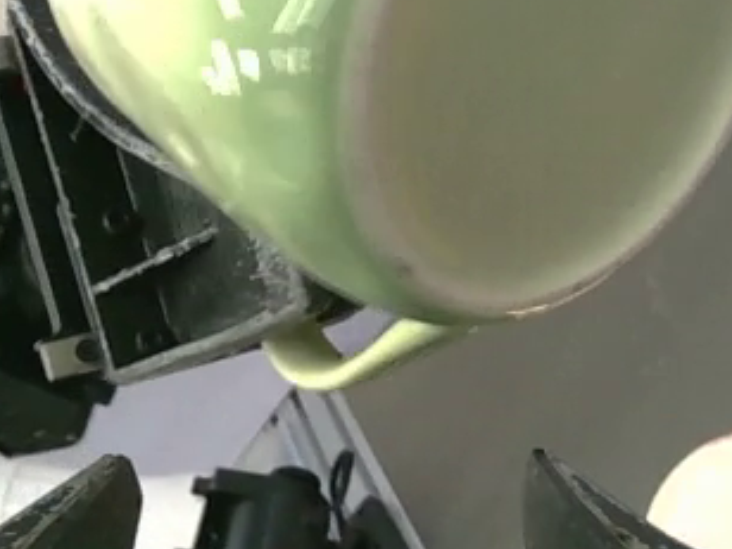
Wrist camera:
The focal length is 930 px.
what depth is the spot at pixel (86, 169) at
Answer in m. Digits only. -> 0.228
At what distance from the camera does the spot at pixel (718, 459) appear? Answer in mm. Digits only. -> 342
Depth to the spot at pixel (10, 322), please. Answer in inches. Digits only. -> 12.9
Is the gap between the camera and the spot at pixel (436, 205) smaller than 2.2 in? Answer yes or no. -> no
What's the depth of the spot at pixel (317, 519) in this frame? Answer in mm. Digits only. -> 521
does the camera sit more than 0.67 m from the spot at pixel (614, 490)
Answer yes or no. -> no
